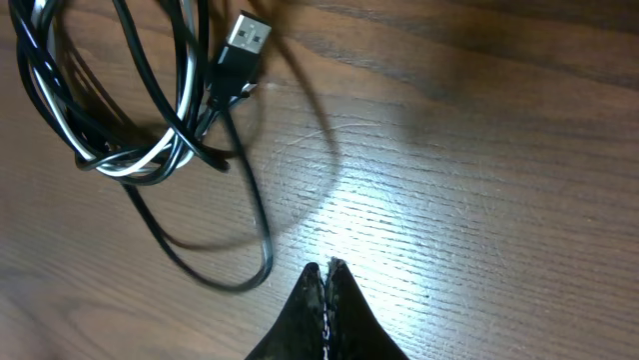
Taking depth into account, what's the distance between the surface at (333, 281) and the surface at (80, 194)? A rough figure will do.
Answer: 22 centimeters
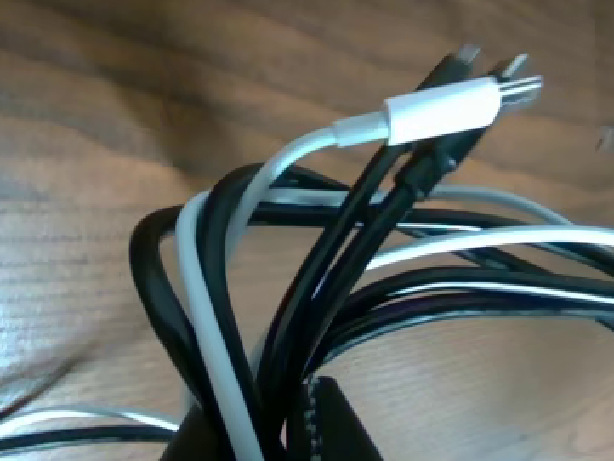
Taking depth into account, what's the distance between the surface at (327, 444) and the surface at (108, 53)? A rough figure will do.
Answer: 10 centimeters
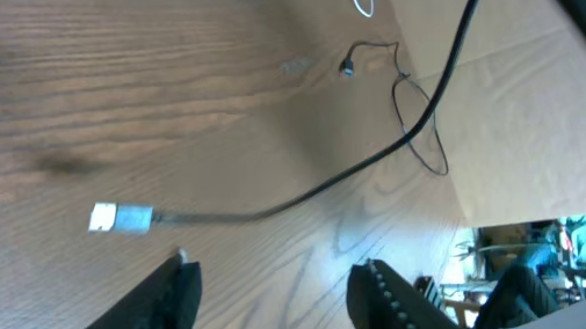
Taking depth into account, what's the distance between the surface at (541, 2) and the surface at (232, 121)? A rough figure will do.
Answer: 74 centimeters
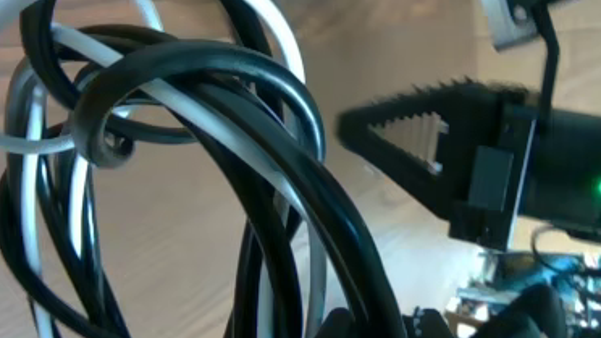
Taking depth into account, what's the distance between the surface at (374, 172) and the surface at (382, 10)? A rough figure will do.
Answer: 18 centimeters
